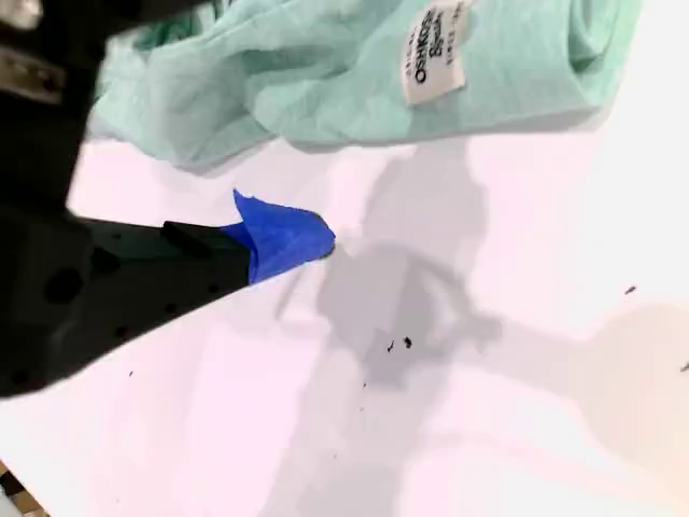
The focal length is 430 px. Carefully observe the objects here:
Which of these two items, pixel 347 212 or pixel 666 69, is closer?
pixel 666 69

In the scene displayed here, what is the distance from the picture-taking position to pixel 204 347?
216 millimetres

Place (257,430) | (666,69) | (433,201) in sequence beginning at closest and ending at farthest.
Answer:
1. (666,69)
2. (433,201)
3. (257,430)

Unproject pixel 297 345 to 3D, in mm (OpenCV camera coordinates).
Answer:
(-20, 33, 172)

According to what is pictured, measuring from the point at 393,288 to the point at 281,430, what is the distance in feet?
0.27

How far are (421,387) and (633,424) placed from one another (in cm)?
5.8

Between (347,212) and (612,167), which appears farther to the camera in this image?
(347,212)

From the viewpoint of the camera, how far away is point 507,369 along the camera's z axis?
11.9 centimetres

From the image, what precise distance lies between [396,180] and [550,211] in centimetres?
5.0

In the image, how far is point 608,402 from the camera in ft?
0.34

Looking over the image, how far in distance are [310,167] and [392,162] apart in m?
0.04

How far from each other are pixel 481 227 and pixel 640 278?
0.04 meters

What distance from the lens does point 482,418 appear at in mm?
124

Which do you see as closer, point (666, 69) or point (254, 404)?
point (666, 69)

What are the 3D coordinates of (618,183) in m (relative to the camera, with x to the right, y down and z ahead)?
(0.066, -0.020, 0.102)

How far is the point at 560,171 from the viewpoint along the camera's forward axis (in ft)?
0.36

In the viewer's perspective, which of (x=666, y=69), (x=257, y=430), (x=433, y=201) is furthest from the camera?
(x=257, y=430)

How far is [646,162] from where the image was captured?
9.8cm

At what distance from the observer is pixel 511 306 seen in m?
0.12

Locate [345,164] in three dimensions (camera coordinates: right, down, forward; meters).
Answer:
(-0.001, -0.037, 0.155)

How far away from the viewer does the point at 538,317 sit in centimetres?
11.4

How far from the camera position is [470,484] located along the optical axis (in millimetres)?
126

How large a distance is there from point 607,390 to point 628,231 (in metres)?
0.04
